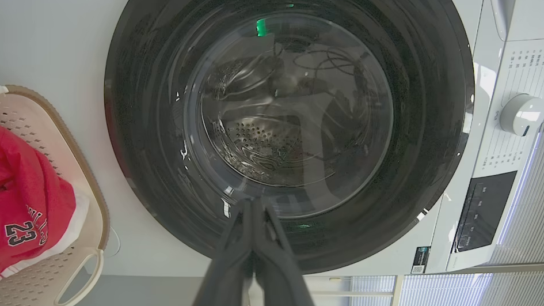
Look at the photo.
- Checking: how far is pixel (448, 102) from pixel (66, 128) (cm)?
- Estimated: 47.6 centimetres.
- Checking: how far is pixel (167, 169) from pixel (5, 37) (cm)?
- Estimated: 26.3 centimetres.
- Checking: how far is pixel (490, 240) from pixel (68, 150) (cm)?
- Estimated: 64.6 centimetres.
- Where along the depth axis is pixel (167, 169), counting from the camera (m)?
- Its depth is about 0.374 metres.
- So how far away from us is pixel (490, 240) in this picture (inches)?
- The depth is 17.9 inches.
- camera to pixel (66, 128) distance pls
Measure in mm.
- That's 357 millimetres.
